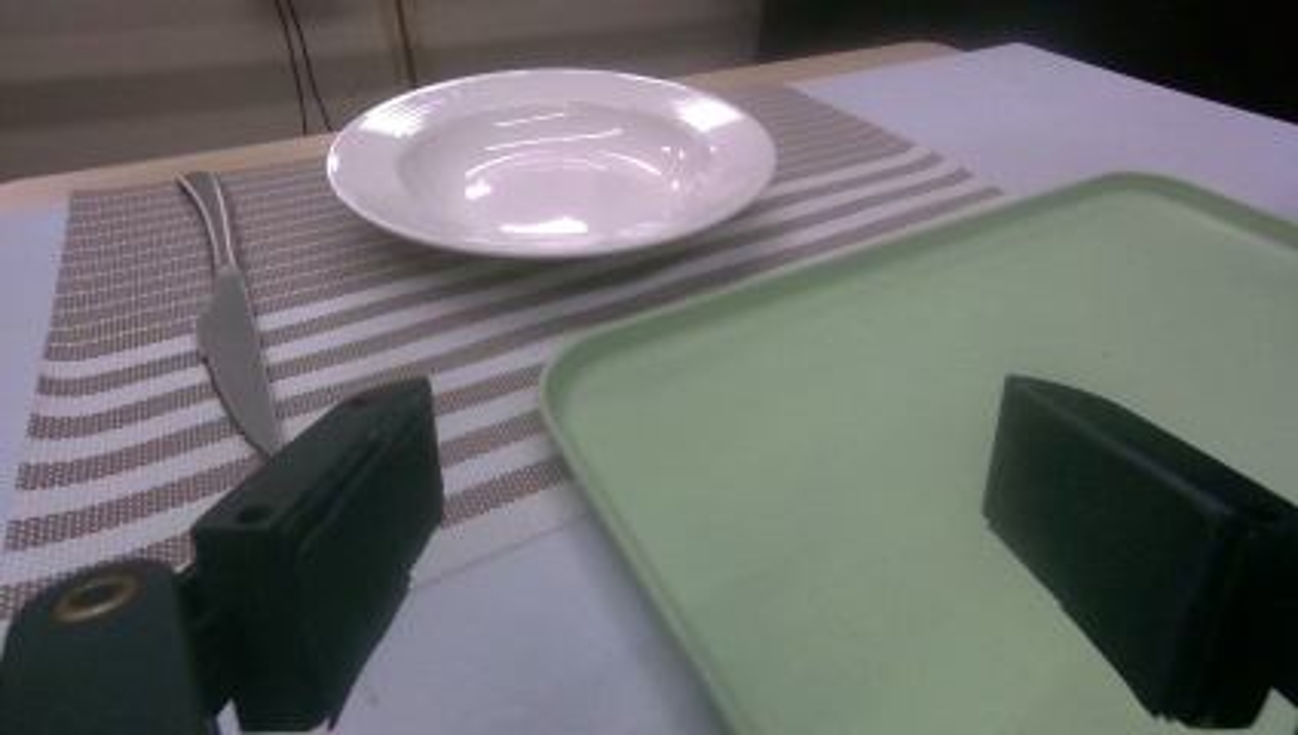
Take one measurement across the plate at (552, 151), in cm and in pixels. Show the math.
Actual size ≈ 20.3 cm
Edges: (329, 163), (772, 163)
Apparent size = 772 - 329 = 443 px
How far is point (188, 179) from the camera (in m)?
0.340
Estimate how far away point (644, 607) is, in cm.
17.8
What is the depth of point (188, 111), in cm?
108.5
